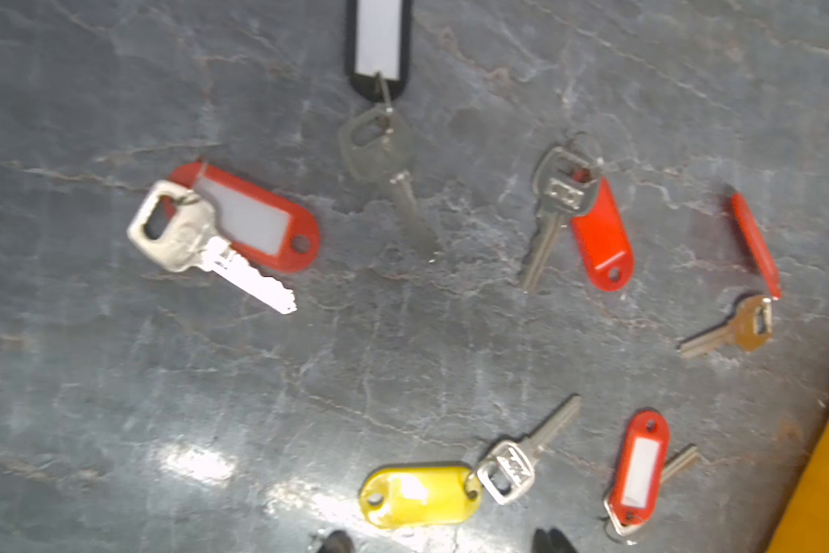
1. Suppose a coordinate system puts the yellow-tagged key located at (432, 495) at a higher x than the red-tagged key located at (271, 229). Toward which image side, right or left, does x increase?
right
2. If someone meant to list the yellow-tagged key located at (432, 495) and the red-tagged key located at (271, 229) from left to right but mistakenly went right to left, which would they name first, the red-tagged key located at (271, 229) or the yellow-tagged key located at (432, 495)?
the yellow-tagged key
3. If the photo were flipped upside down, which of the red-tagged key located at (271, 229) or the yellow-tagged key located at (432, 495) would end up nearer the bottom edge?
the red-tagged key
